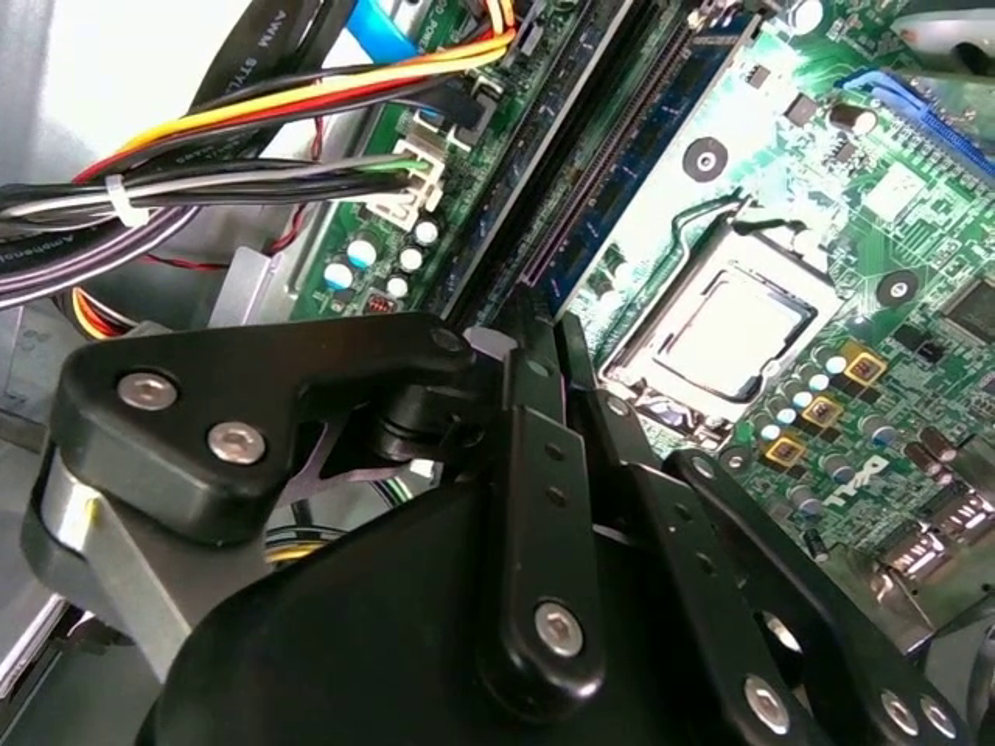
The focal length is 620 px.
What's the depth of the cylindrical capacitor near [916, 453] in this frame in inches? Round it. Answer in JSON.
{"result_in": 8}
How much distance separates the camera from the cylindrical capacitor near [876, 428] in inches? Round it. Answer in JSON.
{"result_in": 8}
